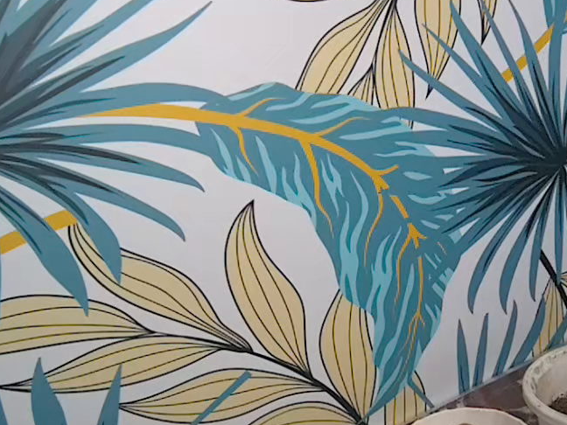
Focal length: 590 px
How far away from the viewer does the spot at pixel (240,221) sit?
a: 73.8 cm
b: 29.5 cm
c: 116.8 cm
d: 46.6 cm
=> a
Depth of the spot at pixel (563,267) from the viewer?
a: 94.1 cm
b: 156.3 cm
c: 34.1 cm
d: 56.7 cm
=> a
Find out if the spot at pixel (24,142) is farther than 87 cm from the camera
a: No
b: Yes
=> a
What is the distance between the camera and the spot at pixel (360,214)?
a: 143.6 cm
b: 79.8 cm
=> b
